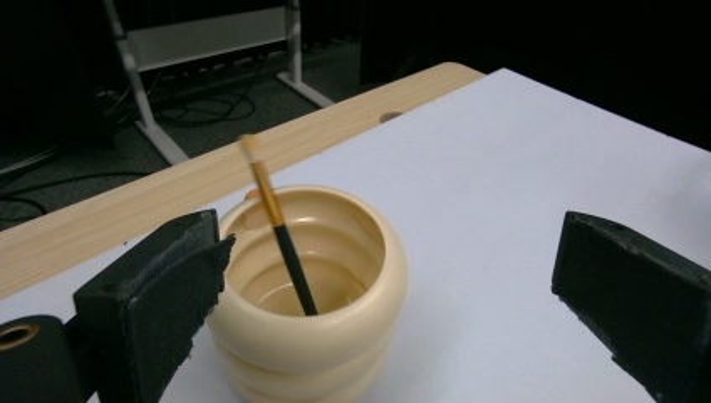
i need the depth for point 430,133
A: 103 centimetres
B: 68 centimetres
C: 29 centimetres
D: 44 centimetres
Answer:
D
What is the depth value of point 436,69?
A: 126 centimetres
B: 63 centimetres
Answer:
B
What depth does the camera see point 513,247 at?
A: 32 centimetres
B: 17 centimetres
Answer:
A
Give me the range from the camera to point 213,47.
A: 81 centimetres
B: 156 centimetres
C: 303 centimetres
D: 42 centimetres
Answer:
B
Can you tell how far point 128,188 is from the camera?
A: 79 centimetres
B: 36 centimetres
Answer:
B
